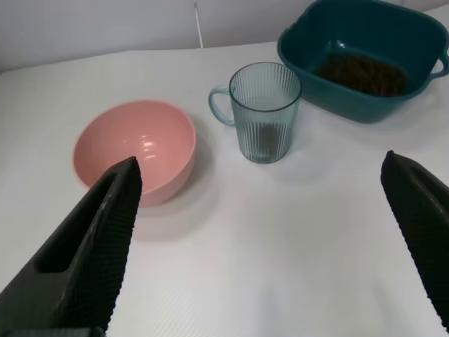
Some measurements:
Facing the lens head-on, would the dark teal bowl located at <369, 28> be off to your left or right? left
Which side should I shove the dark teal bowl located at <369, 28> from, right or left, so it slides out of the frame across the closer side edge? left
